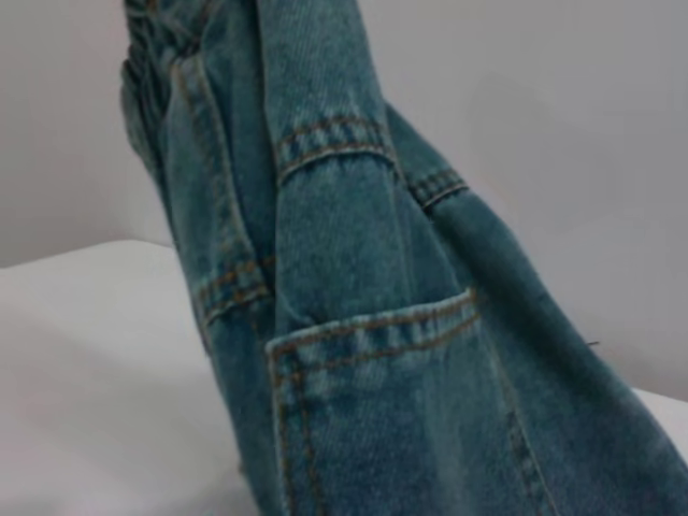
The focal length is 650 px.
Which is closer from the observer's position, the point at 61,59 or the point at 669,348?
the point at 669,348

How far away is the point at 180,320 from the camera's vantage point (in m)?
0.527

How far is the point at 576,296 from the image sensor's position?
0.397 metres

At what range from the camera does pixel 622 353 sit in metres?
0.394

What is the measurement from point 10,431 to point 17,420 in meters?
0.012

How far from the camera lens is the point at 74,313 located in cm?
54.7

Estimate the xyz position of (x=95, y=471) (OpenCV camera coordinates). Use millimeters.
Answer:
(-133, 110, 342)

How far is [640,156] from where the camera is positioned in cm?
35.0

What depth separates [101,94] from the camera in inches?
26.33

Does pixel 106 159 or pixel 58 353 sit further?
pixel 106 159

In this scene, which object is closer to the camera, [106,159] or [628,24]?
[628,24]

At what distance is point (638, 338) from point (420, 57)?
0.210 meters

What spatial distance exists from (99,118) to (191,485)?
1.551 ft

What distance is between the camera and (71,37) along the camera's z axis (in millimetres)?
652

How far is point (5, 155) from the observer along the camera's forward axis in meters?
0.724

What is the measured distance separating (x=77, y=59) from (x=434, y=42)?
1.413ft

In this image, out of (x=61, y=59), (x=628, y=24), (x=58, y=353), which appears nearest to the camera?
(x=628, y=24)

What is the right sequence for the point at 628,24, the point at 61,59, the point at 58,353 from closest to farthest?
1. the point at 628,24
2. the point at 58,353
3. the point at 61,59

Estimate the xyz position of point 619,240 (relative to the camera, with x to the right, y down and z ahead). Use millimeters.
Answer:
(151, -11, 370)

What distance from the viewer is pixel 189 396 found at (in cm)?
41.5

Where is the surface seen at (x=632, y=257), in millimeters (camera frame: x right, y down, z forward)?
(158, -1, 370)

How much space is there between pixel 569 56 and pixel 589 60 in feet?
0.035

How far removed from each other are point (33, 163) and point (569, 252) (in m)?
0.592
